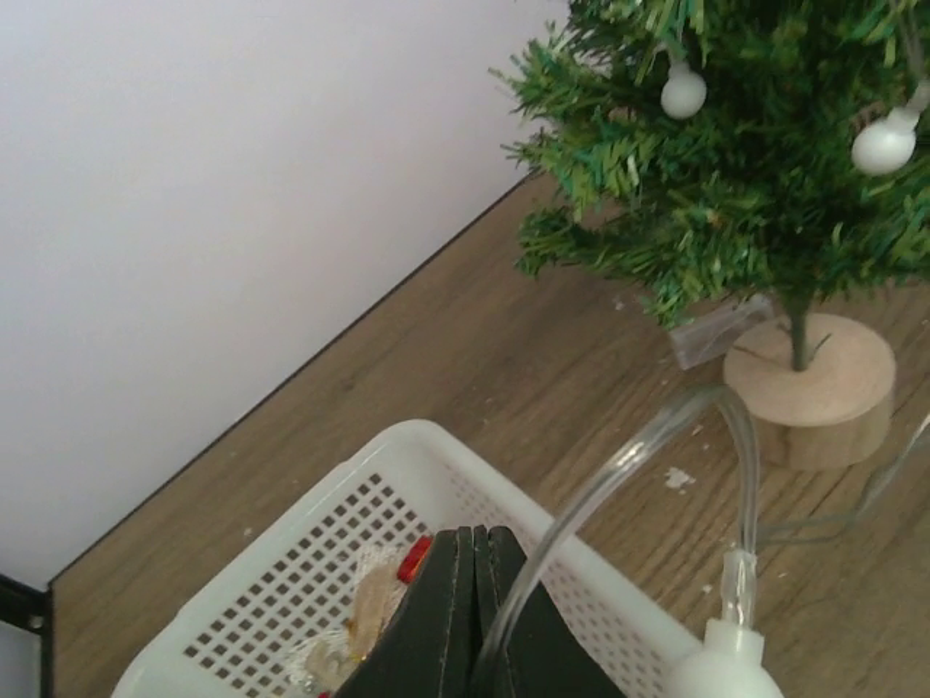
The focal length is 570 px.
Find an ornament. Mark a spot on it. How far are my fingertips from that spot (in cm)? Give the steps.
Where the fingertips would meet: at (474, 561), depth ~ 9.5 cm
Ornament: at (686, 87), depth ~ 20.1 cm
Ahead = object depth - fingertip depth = 20.1 - 9.5 = 10.6 cm
Right of the fingertips ~ 7.6 cm
Down from the fingertips ~ -12.9 cm
Distance = sqrt(ahead**2 + right**2 + down**2) = sqrt(10.6**2 + 7.6**2 + (-12.9)**2) = 18.3 cm
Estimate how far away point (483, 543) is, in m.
0.084
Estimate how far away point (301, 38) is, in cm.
60.1
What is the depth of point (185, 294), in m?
0.630
